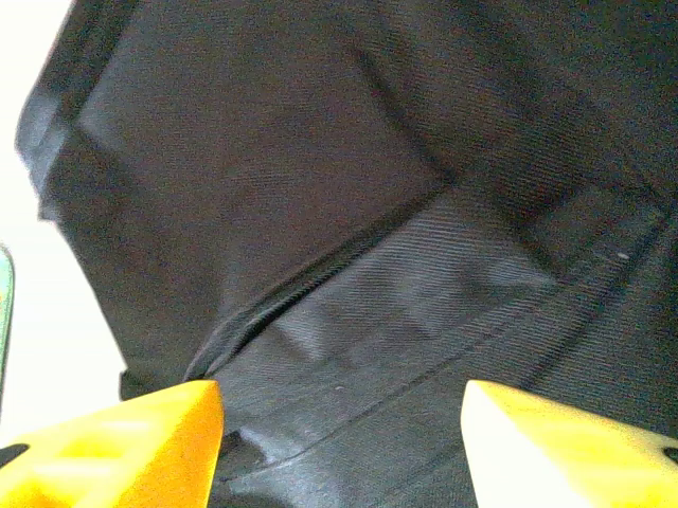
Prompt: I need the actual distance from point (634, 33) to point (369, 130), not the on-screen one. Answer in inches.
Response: 3.1

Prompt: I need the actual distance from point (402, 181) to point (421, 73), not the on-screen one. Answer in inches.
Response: 1.4

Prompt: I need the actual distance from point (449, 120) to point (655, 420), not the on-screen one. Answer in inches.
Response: 4.3

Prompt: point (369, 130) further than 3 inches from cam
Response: Yes.

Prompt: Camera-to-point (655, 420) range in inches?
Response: 4.7

